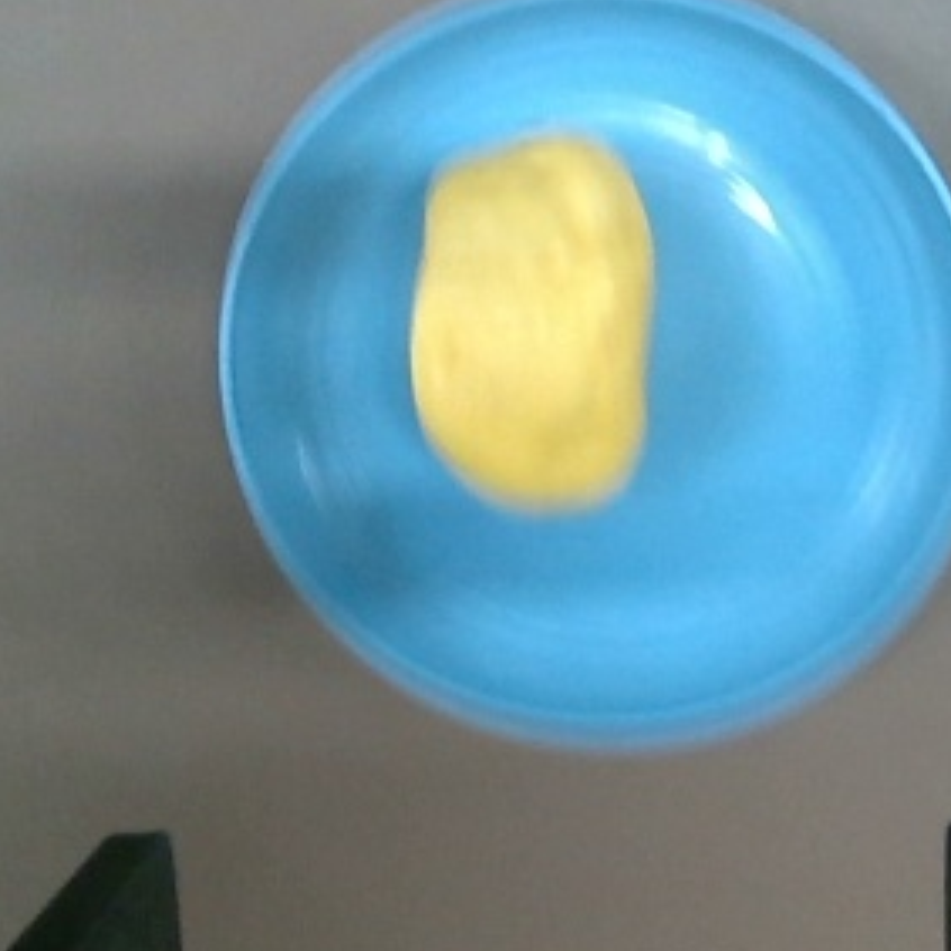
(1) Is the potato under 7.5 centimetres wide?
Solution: Yes
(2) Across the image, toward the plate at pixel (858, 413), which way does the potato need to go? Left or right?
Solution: Right
